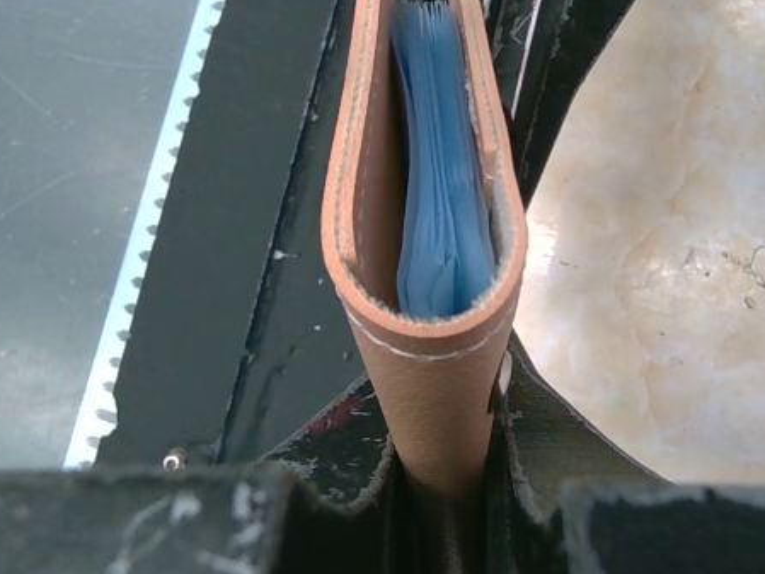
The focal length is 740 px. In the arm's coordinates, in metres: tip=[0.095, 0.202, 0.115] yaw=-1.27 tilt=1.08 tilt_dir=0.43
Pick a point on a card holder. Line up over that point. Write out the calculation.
Card holder: pixel (430, 210)
Going straight down, the gripper lands at: (541, 352)
Error right in the picture: about 0.014 m (measured parallel to the ground, though from here the point appears left of the landing spot)
Error up in the picture: about 0.010 m
Picture right, in the arm's axes = (cos(yaw), sin(yaw)) = (cos(-1.27), sin(-1.27)) = (0.296, -0.955)
Picture up, in the arm's axes = (-sin(yaw), cos(yaw)) = (0.955, 0.296)
Move = error right * picture right + error up * picture up = 0.014 * (0.296, -0.955) + 0.010 * (0.955, 0.296) = (0.014, -0.010) m
New position = tip + move = (0.095, 0.202) + (0.014, -0.010) = (0.109, 0.192) m
Distance to move = sqrt(0.014^2 + (-0.010)^2) = 0.017 m
Already lined up (within 0.02 m)? 0.017 < 0.02, so yes
